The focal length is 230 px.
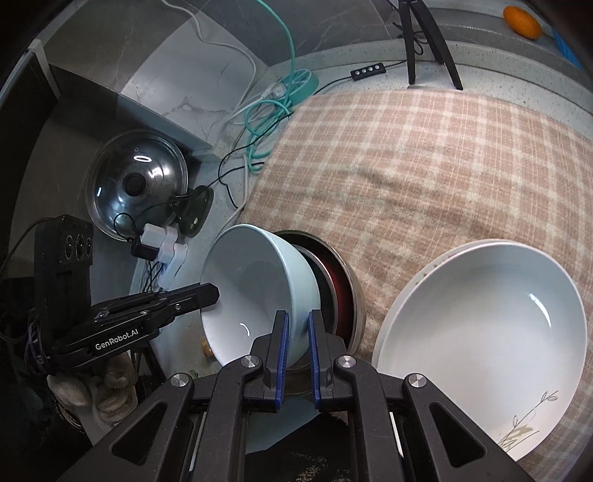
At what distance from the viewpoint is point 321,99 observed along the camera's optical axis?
13.00 inches

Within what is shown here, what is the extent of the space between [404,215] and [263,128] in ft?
1.31

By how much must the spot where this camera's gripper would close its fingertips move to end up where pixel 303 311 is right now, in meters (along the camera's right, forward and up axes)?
(0.002, -0.006, 0.007)

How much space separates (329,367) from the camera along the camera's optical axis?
0.08 meters

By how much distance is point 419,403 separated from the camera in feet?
0.17

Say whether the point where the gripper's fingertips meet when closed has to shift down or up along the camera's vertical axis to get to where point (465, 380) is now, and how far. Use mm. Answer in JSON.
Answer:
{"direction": "down", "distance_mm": 68}

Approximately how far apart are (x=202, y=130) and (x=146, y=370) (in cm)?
67.9

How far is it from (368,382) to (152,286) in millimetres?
637

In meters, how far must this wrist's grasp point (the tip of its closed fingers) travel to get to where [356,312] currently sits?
0.04

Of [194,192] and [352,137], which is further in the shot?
[194,192]

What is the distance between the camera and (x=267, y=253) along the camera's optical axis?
16.1 centimetres

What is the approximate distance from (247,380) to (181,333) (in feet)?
1.55

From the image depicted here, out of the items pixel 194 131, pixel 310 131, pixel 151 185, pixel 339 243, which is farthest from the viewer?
pixel 151 185

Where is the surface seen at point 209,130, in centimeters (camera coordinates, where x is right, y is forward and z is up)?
(-21.0, 45.3, 30.1)

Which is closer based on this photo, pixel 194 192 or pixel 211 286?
pixel 211 286

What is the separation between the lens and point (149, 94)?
0.31 metres

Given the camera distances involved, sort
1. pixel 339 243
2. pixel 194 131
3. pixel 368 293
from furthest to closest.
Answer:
pixel 194 131, pixel 339 243, pixel 368 293

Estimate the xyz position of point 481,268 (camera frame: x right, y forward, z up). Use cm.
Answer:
(14.0, 13.3, -0.8)

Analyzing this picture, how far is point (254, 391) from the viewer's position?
0.07 metres

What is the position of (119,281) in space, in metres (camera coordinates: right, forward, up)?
(-0.612, 0.607, -0.084)

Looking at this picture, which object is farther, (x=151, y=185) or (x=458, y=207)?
(x=151, y=185)

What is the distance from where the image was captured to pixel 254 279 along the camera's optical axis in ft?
0.59

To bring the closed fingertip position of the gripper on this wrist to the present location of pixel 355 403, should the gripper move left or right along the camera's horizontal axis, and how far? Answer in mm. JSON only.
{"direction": "right", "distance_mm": 17}

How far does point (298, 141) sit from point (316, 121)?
0.05m

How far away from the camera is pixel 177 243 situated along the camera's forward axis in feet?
1.65

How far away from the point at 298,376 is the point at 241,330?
63mm

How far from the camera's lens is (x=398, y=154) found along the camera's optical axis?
0.23 meters
